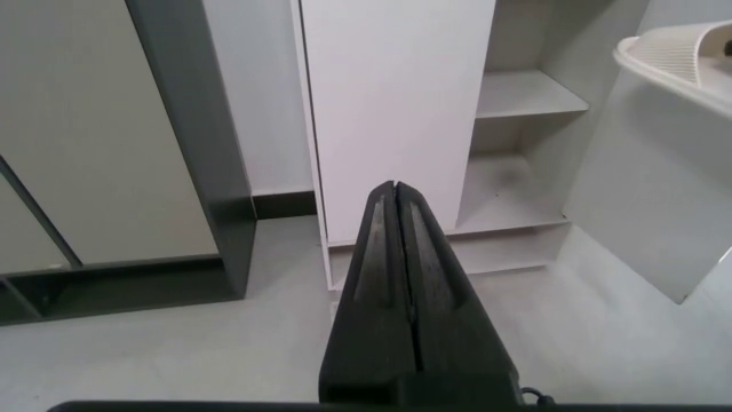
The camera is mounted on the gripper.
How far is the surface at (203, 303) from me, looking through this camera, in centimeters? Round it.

79

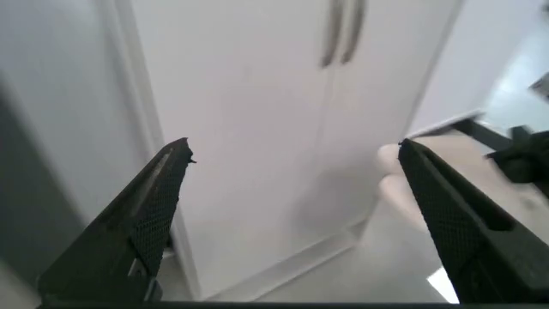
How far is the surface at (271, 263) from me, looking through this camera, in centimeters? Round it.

88

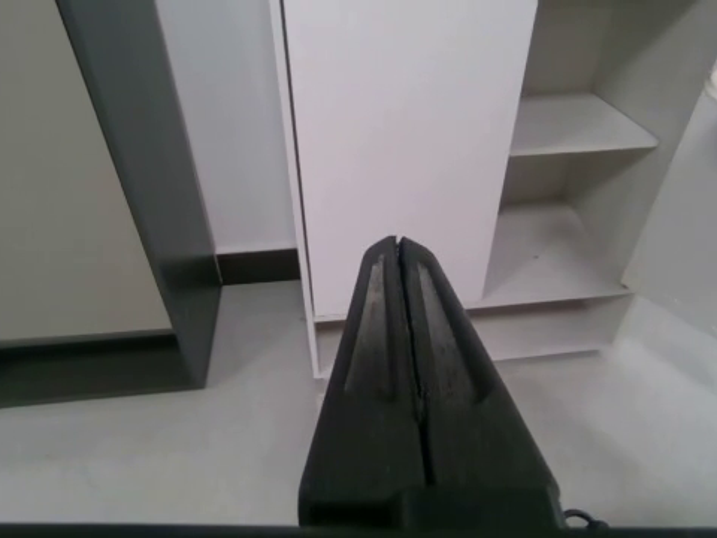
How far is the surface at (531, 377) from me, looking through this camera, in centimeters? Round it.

82

